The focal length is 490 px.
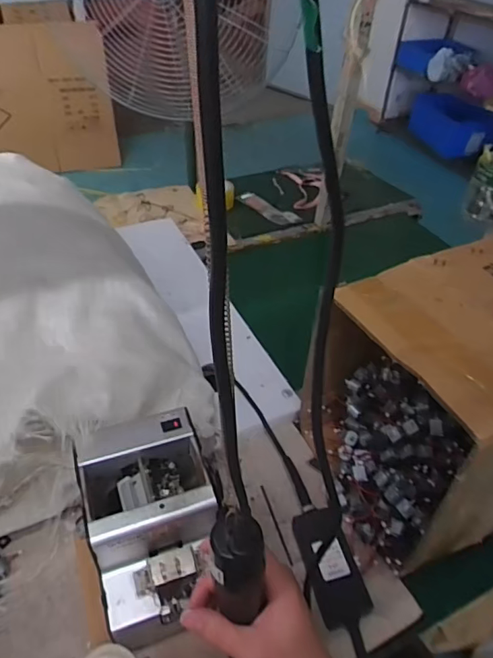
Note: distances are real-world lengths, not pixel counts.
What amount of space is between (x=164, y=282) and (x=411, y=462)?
555 mm

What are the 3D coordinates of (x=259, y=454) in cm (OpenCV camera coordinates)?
(1.8, 17.4, 68.2)

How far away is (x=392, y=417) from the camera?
622 mm

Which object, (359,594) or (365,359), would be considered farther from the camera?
(365,359)

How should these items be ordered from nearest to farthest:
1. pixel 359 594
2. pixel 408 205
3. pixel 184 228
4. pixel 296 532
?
pixel 359 594 < pixel 296 532 < pixel 184 228 < pixel 408 205

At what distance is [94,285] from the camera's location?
25.98 inches

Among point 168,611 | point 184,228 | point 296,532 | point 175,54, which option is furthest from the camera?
point 175,54

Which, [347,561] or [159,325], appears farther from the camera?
[159,325]

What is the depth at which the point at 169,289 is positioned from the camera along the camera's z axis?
3.019 feet

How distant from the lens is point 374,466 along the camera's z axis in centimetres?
62.1

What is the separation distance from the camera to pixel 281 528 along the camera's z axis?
0.625 m

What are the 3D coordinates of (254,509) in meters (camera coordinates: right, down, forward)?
(0.010, 0.232, 0.632)

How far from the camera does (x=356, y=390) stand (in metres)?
0.664

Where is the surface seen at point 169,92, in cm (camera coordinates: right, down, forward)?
(-23.7, -72.4, 150.8)

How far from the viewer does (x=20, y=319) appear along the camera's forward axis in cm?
60.0

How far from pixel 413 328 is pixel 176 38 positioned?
1248mm

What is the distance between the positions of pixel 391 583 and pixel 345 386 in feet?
0.800

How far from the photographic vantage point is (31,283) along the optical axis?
2.063ft

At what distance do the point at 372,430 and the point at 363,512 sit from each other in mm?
101

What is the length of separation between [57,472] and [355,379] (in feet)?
1.316

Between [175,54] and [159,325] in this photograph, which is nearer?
[159,325]

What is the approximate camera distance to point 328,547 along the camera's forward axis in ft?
1.881

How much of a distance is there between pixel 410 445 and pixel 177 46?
128.7 centimetres
